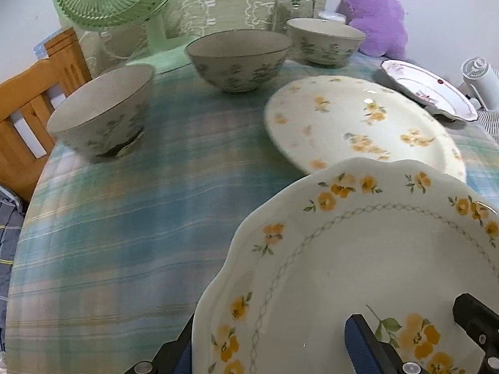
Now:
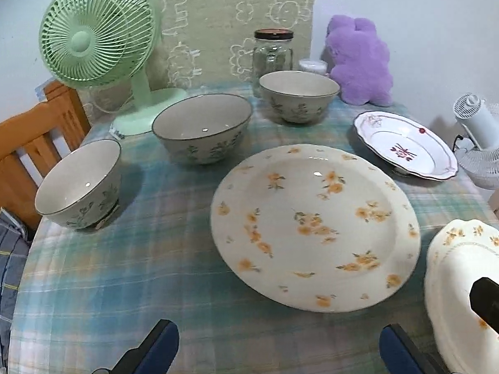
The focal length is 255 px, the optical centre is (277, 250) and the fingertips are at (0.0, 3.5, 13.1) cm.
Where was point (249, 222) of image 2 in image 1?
[304, 135]
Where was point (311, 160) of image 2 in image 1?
[352, 89]
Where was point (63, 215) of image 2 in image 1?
[87, 130]
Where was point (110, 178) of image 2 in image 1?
[145, 91]
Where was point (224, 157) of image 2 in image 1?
[258, 86]
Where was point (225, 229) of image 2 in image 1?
[286, 135]
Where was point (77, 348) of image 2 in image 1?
[98, 289]
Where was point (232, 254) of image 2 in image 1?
[300, 156]
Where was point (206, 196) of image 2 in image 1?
[246, 117]
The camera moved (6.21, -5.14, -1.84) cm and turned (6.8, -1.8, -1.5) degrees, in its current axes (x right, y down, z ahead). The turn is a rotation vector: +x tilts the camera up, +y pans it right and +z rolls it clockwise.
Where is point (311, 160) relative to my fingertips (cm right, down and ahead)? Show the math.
Match in image 1: (352, 89)
Lens distortion: too large to triangulate
Depth ≈ 28.5 cm
Right of the camera ≈ 3.9 cm
Down from the camera ≈ -10.7 cm
Offset = (right, down, depth) - fingertips = (3.9, -10.7, 28.5) - (0.0, 3.5, 13.1) = (3.9, -14.2, 15.4) cm
Between the fingers? no
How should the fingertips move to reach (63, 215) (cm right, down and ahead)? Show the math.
Match in image 1: (87, 130)
Lens distortion: too large to triangulate
Depth ≈ 18.8 cm
Right of the camera ≈ -21.6 cm
Down from the camera ≈ -3.5 cm
Offset = (right, down, depth) - fingertips = (-21.6, -3.5, 18.8) - (0.0, 3.5, 13.1) = (-21.6, -7.0, 5.7) cm
Between the fingers? no
